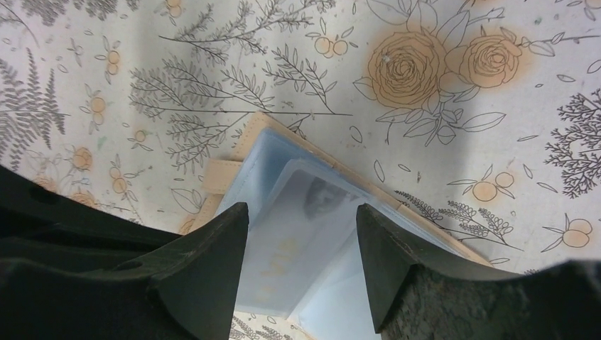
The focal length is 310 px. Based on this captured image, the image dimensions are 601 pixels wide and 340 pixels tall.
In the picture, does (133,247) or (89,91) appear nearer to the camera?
(133,247)

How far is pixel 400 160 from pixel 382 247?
0.272 feet

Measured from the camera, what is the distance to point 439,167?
6.56 inches

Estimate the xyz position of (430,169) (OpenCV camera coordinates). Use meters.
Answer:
(0.071, 0.000, 0.168)

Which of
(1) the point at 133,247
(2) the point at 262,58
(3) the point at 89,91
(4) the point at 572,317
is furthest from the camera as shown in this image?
(3) the point at 89,91

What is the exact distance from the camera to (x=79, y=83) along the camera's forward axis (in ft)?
0.75

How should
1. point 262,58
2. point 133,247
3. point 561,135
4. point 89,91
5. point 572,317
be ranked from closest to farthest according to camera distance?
point 572,317 → point 133,247 → point 561,135 → point 262,58 → point 89,91

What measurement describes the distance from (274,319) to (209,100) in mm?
151

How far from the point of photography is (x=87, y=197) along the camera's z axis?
0.24 meters

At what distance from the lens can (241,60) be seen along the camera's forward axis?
0.629 ft

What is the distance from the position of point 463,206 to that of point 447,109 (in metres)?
0.05

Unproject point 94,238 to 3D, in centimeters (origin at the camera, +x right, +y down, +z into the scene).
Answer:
(-7.8, 2.6, 11.6)

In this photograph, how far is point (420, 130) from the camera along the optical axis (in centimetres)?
16.7

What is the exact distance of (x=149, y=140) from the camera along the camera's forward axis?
216mm

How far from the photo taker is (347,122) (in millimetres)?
178

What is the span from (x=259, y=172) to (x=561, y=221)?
16.2 cm

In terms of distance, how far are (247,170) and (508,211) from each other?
0.478 feet

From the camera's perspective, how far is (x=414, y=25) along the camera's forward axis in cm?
16.3

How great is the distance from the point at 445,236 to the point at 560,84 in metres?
0.09

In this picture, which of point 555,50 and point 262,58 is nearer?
point 555,50

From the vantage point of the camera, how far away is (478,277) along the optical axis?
6.0 centimetres

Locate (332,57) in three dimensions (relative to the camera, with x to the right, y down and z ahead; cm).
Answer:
(1.8, -6.4, 17.7)
